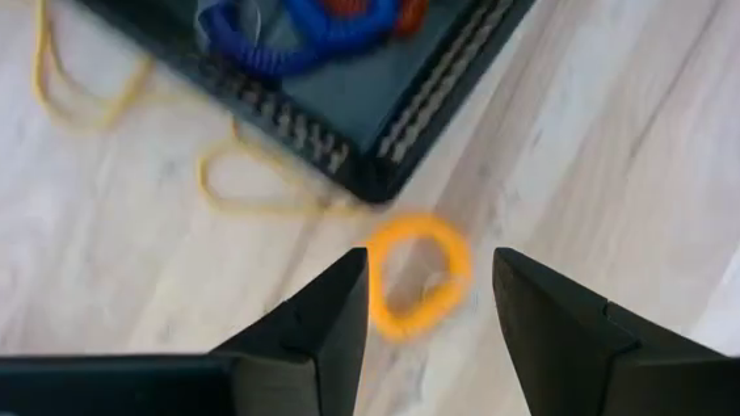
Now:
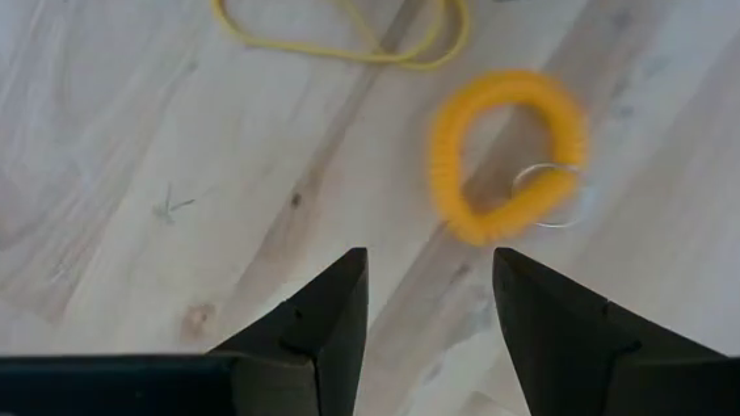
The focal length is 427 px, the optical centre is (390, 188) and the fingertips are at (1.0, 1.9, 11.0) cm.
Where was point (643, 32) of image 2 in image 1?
[500, 177]
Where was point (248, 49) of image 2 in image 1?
[224, 212]
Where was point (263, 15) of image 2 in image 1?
[234, 188]
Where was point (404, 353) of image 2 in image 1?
out of view
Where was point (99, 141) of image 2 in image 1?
[116, 287]
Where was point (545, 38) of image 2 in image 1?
[432, 190]
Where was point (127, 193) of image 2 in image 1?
[139, 323]
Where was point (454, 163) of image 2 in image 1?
[378, 280]
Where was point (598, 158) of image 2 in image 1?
[482, 265]
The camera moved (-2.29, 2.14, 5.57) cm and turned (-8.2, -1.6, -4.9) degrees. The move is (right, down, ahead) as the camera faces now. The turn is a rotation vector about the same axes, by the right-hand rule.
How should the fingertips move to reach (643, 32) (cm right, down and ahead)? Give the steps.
In image 1: (500, 177)
Lens distortion: small
Without the rotation = (500, 177) rotated by (8.2, 1.6, 4.9) degrees = (517, 125)
Disparity in x = 517 - 643 = -126 px
Pixels from centre = 517 - 390 = 127 px
Depth = (focal length * move right - pixels from centre * move ahead) / disparity = (427 * (-2.29) - 127 * 5.57) / (-126) = (-977.83 - 707.39) / (-126) = -1685.22 / (-126) = 13.4 cm
Right of the camera = (x - centre x) * depth / focal length = (643 - 390) * 13.4 / 427 = 7.9 cm
Down from the camera = (y - centre y) * depth / focal length = (32 - 188) * 13.4 / 427 = -4.9 cm
From the fingertips = (right, down, depth) - fingertips = (7.9, -4.9, 13.4) - (1.0, 1.9, 11.0) = (6.9, -6.8, 2.4) cm
Between the fingers? no
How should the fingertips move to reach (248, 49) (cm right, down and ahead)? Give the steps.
In image 1: (224, 212)
Lens distortion: small
Without the rotation = (224, 212) rotated by (8.2, 1.6, 4.9) degrees = (238, 137)
Disparity in y = 137 - 49 = 88 px
Pixels from centre = 137 - 188 = -51 px
Depth = (focal length * move down - pixels from centre * move ahead) / disparity = (427 * 2.14 - (-51) * 5.57) / 88 = (913.78 - (-284.07)) / 88 = 1197.85 / 88 = 13.6 cm
Right of the camera = (x - centre x) * depth / focal length = (248 - 390) * 13.6 / 427 = -4.5 cm
Down from the camera = (y - centre y) * depth / focal length = (49 - 188) * 13.6 / 427 = -4.4 cm
From the fingertips = (right, down, depth) - fingertips = (-4.5, -4.4, 13.6) - (1.0, 1.9, 11.0) = (-5.5, -6.3, 2.6) cm
Between the fingers? no
